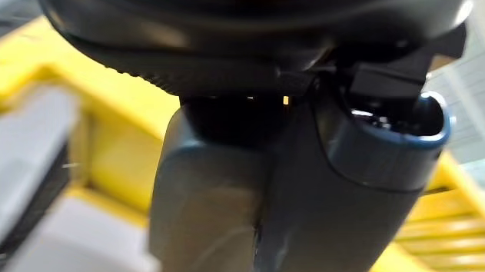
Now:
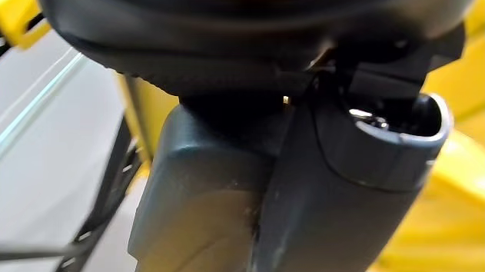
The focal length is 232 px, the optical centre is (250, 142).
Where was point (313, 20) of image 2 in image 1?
on the gripper
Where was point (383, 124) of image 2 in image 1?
on the gripper
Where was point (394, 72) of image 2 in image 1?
on the gripper
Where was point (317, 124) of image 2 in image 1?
on the gripper
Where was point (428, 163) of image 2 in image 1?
on the gripper
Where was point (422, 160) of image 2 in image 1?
on the gripper
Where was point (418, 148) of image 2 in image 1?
on the gripper
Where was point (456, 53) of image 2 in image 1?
on the gripper
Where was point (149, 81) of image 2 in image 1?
on the gripper
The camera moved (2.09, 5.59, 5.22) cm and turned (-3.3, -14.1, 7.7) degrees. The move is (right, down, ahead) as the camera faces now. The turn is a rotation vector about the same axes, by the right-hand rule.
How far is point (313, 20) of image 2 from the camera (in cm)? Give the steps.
In image 1: it moves with the camera, so can't triangulate
Estimated depth ~ 4.7 cm
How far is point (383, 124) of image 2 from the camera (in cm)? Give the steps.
In image 1: it moves with the camera, so can't triangulate
Estimated depth ~ 5.6 cm
